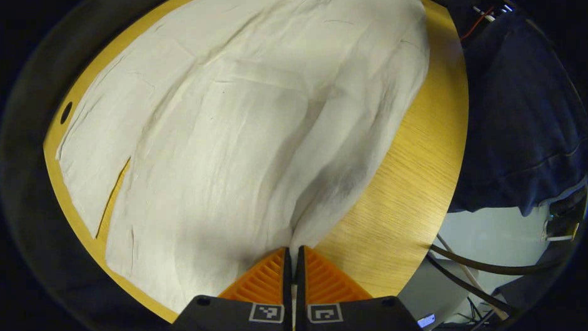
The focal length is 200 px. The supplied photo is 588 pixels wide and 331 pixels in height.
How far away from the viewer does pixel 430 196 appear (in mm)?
139

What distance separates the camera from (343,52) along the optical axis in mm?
163

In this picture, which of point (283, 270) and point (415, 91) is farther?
point (415, 91)

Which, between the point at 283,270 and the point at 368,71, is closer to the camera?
the point at 283,270

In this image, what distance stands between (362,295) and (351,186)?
3.29 inches

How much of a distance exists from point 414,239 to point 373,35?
0.783 feet

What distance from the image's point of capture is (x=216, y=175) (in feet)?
0.463

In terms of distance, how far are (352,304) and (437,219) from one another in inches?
4.91

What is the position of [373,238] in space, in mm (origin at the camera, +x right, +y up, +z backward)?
(61, -62, -134)

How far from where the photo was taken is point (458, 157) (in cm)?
14.7

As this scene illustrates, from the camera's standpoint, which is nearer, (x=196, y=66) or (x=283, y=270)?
(x=283, y=270)

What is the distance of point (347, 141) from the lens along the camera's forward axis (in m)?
0.144

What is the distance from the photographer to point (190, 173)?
14.2 cm

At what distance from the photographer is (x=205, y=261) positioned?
5.15 inches

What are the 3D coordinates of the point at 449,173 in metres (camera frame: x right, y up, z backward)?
(0.143, -0.008, -0.143)

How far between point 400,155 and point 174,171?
18.5cm

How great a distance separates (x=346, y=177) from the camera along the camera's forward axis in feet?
0.453
